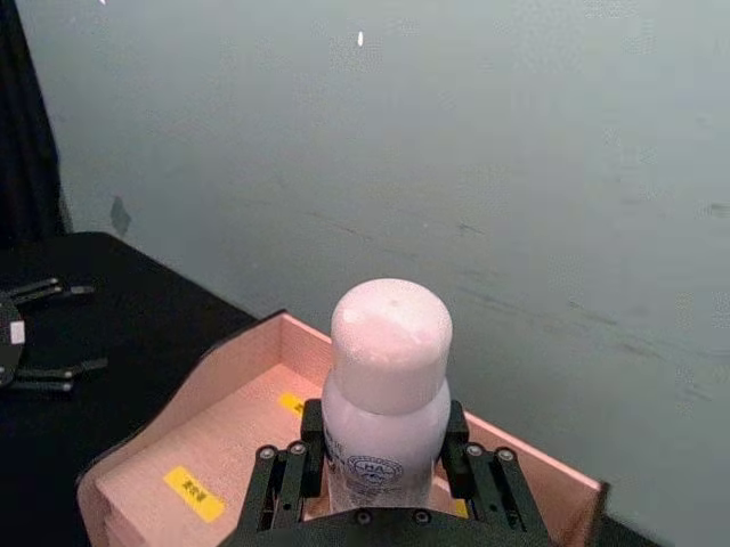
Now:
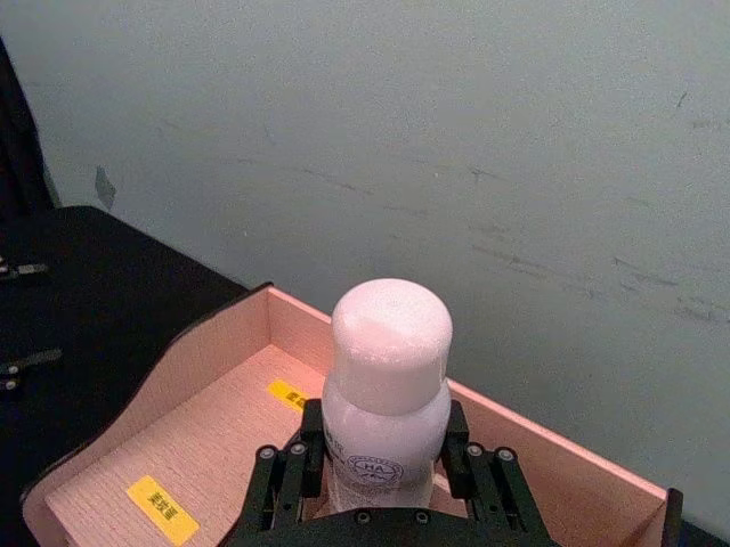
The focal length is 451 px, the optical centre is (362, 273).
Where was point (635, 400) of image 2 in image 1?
[587, 421]
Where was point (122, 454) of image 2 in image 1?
[157, 448]
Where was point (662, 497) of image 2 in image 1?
[594, 486]
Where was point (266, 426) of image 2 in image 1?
[277, 431]
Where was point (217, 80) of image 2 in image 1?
[240, 132]
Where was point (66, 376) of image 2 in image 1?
[88, 387]
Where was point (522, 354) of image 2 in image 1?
[495, 380]
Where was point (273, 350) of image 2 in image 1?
[282, 368]
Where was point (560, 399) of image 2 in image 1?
[526, 420]
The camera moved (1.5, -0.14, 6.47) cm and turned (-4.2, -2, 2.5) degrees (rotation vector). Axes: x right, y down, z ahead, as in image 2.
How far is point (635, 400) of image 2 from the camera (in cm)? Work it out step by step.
Match in image 1: (587, 421)
Lens distortion: small
Corrected for the turn = (587, 421) rotated by (4.2, 2, -2.5) degrees = (608, 377)
Parallax in x = 608 - 635 = -27 px
Pixels from centre = 608 - 362 = 246 px
Depth = (focal length × move right - pixels from centre × move ahead) / parallax = (451 × 1.5 - 246 × 6.47) / (-27) = (676.5 - 1591.62) / (-27) = -915.12 / (-27) = 33.9 cm
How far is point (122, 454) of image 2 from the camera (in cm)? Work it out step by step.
Match in image 1: (157, 448)
Lens distortion: small
Corrected for the turn = (157, 448) rotated by (4.2, 2, -2.5) degrees = (187, 417)
Parallax in x = 187 - 122 = 65 px
Pixels from centre = 187 - 362 = -175 px
Depth = (focal length × move right - pixels from centre × move ahead) / parallax = (451 × 1.5 - (-175) × 6.47) / 65 = (676.5 - (-1132.25)) / 65 = 1808.75 / 65 = 27.8 cm
